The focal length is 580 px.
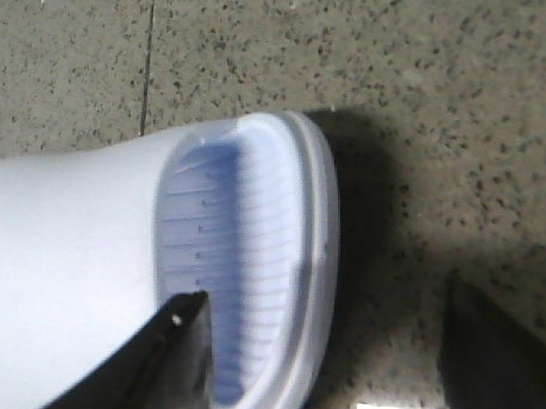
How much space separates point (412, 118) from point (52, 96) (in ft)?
0.660

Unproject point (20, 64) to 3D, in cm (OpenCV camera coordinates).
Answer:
(-13.7, -7.6, 32.7)

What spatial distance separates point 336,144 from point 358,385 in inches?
2.85

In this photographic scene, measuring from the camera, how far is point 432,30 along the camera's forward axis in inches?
6.69

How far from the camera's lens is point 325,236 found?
0.482 feet

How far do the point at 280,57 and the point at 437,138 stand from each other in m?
0.071

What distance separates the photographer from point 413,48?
0.173 m

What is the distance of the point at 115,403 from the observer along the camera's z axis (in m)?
0.079

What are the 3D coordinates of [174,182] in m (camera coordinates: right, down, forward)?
(-0.028, -0.006, 0.169)

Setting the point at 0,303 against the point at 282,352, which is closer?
the point at 282,352

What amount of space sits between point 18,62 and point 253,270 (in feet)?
0.757

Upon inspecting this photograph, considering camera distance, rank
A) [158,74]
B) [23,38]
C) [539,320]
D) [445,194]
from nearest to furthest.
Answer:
1. [539,320]
2. [445,194]
3. [158,74]
4. [23,38]

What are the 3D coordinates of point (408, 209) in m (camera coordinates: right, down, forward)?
(0.039, 0.002, 0.165)

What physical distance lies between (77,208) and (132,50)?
0.365 ft

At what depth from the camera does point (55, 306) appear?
177 millimetres

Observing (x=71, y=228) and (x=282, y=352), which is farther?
(x=71, y=228)

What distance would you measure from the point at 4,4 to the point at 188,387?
1.070ft

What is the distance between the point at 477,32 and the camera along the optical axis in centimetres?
16.1

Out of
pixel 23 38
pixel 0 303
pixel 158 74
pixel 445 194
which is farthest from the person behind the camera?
pixel 23 38

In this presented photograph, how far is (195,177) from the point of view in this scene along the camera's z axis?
172 millimetres

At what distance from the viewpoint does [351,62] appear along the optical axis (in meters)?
0.186

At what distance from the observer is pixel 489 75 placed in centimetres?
15.6

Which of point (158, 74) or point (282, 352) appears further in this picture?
point (158, 74)
